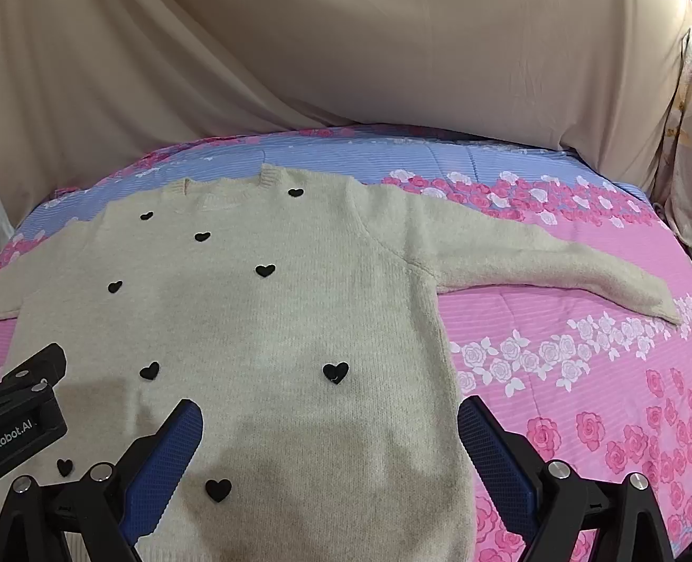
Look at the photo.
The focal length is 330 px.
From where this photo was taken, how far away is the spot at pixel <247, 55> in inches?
18.2 inches
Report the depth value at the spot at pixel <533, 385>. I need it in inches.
8.7 inches
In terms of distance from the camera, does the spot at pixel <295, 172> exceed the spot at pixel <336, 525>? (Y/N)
Y
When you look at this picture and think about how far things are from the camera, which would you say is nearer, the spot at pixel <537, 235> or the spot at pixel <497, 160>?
The spot at pixel <537, 235>
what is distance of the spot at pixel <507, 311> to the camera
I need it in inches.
10.9 inches
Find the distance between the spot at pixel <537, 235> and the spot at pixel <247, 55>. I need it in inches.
21.3 inches
